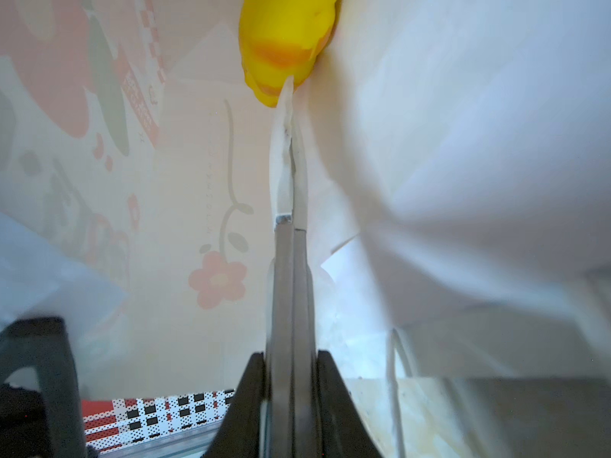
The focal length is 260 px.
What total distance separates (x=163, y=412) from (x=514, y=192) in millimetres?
736

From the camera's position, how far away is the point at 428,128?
0.267 feet

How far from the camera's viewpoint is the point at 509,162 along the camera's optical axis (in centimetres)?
6.4

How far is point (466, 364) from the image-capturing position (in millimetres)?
88

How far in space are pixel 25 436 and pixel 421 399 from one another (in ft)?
0.536

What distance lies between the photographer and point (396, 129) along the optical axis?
9.4cm

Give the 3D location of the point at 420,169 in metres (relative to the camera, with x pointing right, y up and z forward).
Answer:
(0.038, 0.018, 0.088)

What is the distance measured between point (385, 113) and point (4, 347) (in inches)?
5.90

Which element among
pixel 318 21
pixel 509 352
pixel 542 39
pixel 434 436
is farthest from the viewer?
pixel 318 21

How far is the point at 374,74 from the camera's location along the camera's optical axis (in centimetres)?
10.3

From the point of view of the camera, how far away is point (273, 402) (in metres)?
0.072

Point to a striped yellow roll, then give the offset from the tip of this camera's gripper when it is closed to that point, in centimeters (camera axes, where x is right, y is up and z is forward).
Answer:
[283, 39], offset (-0.3, 13.9, 3.4)

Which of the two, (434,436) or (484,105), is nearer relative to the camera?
(484,105)

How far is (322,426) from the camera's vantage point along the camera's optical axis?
6.3cm

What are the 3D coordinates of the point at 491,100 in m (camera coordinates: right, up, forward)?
(0.044, 0.029, 0.065)

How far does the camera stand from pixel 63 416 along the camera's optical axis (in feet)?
0.332

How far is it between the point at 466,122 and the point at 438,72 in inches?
0.66

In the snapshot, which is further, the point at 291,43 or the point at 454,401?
the point at 291,43
